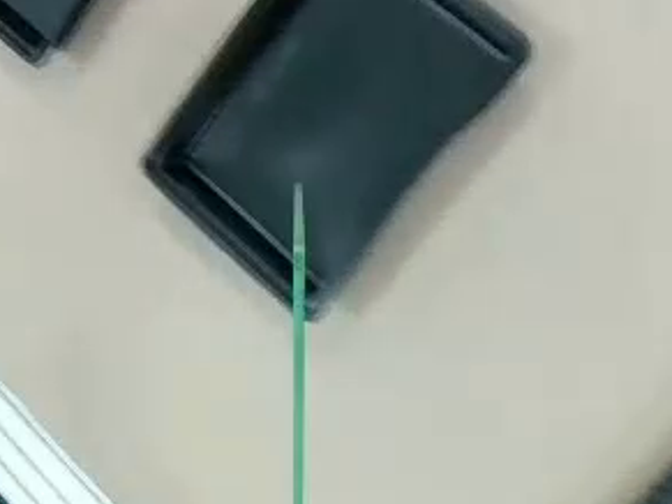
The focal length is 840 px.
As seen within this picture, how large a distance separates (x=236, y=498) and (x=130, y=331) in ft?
0.414

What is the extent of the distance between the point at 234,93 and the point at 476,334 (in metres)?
0.195

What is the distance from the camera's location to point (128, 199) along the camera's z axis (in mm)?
513

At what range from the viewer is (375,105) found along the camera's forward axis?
0.455 metres

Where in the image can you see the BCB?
(299, 352)

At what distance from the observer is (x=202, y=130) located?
1.585 ft

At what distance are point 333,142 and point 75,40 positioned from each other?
0.198m

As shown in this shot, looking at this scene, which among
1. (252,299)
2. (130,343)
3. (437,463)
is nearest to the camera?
(437,463)

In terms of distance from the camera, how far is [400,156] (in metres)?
0.451

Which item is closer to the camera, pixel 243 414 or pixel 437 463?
pixel 437 463

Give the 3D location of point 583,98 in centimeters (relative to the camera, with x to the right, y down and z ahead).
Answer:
(12.8, -8.2, 41.5)

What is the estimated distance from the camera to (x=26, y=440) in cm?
72.5

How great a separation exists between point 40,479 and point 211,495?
303 millimetres

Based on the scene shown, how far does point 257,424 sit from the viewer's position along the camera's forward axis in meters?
0.487

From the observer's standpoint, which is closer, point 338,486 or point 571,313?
point 571,313

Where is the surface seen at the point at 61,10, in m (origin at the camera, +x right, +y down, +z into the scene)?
(-0.181, -0.168, 0.524)

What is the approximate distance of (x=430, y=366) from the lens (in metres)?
0.449

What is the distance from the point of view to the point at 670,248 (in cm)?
40.2
